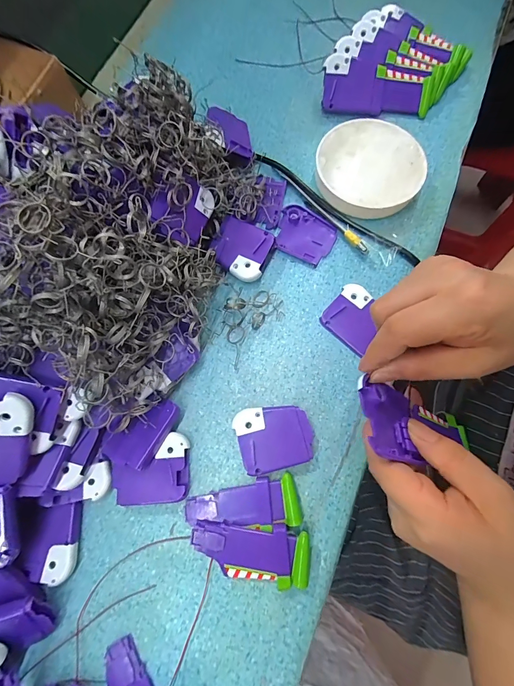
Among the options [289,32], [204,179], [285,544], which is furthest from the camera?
[289,32]

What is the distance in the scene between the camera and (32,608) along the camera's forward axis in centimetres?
23.1

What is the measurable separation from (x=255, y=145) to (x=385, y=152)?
0.139 m

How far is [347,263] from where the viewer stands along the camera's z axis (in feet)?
1.056

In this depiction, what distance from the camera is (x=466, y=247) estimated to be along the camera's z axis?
0.890 meters

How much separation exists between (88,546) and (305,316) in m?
0.267

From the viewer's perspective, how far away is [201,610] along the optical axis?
0.258m

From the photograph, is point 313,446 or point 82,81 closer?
point 313,446

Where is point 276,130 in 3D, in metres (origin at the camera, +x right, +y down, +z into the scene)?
(0.022, -0.241, 0.363)

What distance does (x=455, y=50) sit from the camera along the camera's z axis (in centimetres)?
35.2

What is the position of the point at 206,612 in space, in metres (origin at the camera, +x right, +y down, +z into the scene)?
(-0.038, 0.205, 0.257)

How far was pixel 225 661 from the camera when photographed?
0.815ft

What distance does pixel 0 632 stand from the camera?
9.13 inches

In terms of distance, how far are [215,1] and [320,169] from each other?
317mm

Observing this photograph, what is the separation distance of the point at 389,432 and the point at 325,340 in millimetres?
112

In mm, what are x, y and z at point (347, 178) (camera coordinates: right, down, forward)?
(92, -167, 326)

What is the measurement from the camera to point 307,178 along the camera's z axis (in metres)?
0.344

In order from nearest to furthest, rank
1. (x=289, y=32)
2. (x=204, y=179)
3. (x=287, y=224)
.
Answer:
(x=204, y=179) < (x=287, y=224) < (x=289, y=32)

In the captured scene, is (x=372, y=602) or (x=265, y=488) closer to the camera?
(x=265, y=488)

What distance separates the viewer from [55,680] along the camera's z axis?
0.804ft

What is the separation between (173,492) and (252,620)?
0.362 ft
